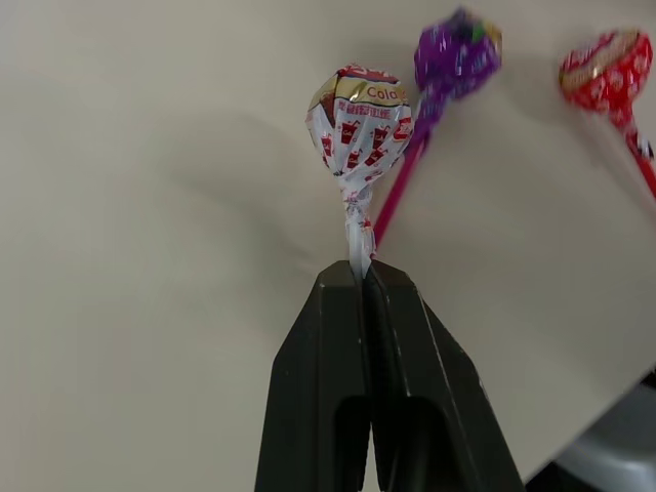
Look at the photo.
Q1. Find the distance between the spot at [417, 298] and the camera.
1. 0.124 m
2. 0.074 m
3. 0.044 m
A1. 2. 0.074 m

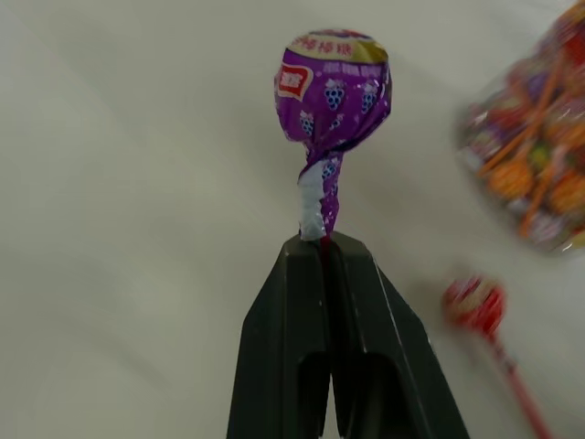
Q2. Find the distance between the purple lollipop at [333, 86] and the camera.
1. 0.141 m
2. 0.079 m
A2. 2. 0.079 m

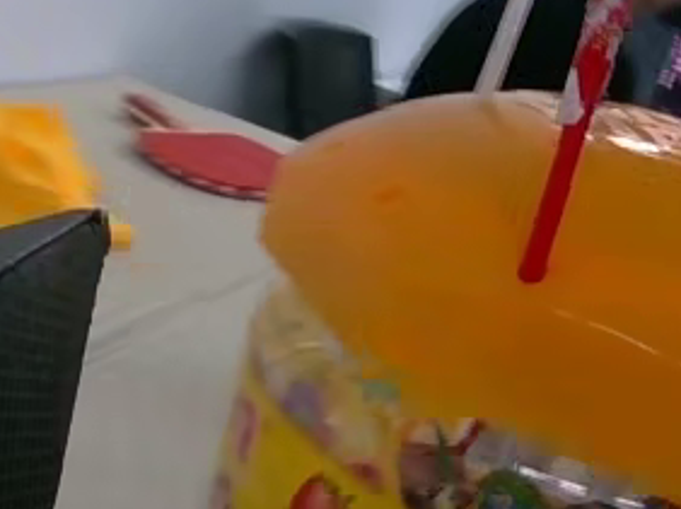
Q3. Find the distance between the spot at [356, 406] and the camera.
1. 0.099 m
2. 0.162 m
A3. 2. 0.162 m

